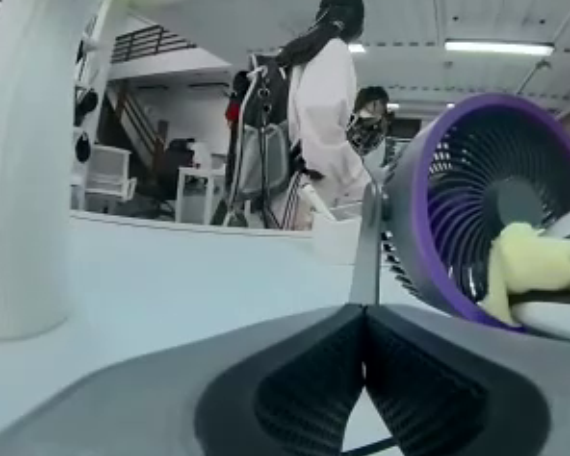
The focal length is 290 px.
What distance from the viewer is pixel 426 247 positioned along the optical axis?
139 mm

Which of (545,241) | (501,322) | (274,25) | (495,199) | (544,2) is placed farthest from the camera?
(274,25)

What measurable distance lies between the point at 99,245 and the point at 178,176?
373.2 cm

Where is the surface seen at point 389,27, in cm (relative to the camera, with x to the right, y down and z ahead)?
(122.1, -248.4, 290.1)

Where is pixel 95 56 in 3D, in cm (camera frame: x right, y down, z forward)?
(-220.7, -172.6, 274.3)

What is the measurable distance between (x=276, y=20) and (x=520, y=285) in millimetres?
4166

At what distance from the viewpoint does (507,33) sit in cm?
225.9

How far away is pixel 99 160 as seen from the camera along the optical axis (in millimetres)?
2833

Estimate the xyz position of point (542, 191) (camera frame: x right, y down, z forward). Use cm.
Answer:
(17.4, -1.7, 15.1)

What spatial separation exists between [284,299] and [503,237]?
0.721 ft

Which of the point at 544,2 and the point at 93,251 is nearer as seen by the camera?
the point at 93,251

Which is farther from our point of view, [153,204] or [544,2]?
[153,204]

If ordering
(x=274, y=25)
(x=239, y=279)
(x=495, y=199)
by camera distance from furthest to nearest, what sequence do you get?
(x=274, y=25) → (x=239, y=279) → (x=495, y=199)

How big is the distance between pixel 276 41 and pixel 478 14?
2.957m

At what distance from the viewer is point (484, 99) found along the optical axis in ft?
0.449

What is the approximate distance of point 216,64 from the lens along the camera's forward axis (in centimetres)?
462.8

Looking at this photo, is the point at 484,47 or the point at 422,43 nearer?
the point at 484,47

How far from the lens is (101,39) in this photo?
2732mm

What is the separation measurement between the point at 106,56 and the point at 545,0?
477.4 centimetres

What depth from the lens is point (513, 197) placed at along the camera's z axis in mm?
147

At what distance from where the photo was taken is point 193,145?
386.5 centimetres

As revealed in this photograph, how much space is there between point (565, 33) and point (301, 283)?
405.0cm

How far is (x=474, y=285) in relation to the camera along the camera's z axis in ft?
0.505
